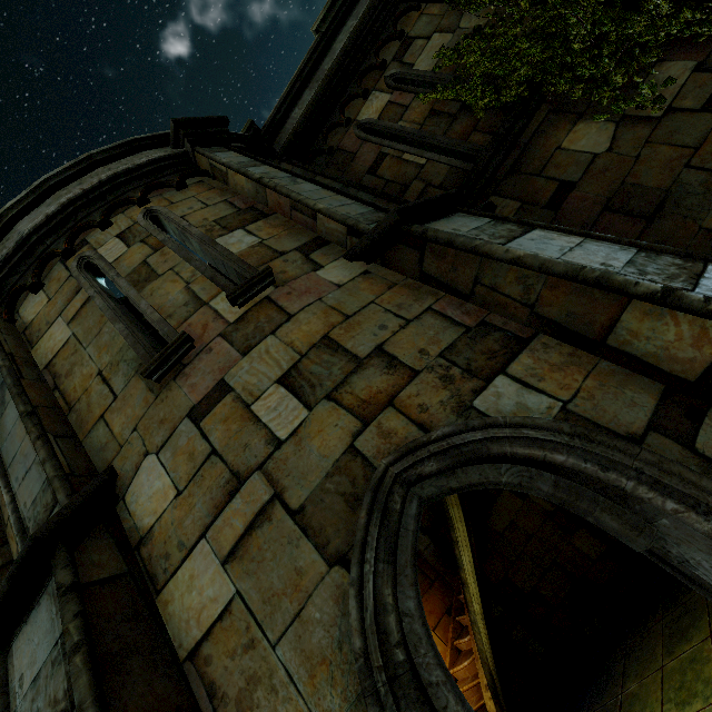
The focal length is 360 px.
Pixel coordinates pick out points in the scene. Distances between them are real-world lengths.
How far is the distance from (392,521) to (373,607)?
423mm

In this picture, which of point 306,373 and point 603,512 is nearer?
point 603,512

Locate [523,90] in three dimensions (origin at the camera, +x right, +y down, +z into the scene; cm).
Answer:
(223, -353, 474)

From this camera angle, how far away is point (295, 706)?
1835 mm

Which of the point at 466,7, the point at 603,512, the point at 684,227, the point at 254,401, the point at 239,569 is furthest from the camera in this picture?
the point at 466,7

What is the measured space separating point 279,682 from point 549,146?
589 centimetres

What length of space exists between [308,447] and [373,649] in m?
1.15

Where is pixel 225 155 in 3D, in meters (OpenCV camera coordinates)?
(-1.97, -3.03, 5.37)

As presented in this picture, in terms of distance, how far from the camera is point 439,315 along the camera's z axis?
306cm

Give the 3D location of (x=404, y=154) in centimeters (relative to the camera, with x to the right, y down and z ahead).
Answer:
(77, -320, 564)

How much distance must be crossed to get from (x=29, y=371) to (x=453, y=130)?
630 cm

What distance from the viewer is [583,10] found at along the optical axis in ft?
14.9

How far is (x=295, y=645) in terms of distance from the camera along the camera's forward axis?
194 cm

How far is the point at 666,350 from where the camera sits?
7.37 feet

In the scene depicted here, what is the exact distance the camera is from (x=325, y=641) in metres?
1.89

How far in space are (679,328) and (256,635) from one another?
3084 millimetres

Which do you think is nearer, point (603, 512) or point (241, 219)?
point (603, 512)

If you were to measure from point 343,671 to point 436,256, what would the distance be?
9.60ft

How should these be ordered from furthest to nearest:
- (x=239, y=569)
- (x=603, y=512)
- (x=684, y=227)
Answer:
(x=684, y=227), (x=239, y=569), (x=603, y=512)

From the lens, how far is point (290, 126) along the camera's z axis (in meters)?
6.85

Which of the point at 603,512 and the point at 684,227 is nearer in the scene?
the point at 603,512

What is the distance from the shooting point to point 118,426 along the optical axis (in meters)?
3.24

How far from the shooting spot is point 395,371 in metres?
2.66
